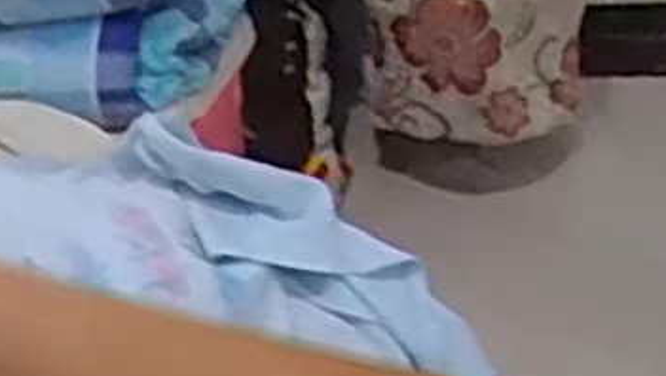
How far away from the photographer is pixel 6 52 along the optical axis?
1367mm

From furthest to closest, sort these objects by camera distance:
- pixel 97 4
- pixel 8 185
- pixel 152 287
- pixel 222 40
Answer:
pixel 222 40 → pixel 97 4 → pixel 8 185 → pixel 152 287

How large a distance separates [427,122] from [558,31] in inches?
9.14

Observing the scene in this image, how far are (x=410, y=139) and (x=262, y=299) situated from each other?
1.131 m

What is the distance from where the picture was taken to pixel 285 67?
6.137ft

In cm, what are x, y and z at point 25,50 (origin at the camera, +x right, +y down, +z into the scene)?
(-32.3, -14.5, 136.3)

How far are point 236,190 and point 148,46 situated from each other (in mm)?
579

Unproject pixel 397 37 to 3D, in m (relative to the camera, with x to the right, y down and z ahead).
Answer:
(0.090, -0.210, 1.797)

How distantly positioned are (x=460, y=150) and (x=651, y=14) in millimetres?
628

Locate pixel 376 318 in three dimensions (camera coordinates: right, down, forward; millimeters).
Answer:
(28, 83, 821)

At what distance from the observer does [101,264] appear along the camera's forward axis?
0.769 meters

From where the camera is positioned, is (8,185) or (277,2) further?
(277,2)

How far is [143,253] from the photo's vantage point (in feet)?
2.561

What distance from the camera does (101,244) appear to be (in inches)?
30.77

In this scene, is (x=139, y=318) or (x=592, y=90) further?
(x=592, y=90)

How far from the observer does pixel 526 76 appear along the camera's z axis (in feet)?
5.853

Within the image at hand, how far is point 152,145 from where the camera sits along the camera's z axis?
0.835 meters

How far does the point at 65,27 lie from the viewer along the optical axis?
1.364m

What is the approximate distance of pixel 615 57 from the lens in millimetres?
2226

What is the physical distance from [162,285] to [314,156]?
1206 mm

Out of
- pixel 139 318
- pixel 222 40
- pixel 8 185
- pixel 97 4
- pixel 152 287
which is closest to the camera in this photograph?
pixel 139 318

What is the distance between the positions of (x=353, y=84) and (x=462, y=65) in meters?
0.469

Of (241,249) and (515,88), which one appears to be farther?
(515,88)
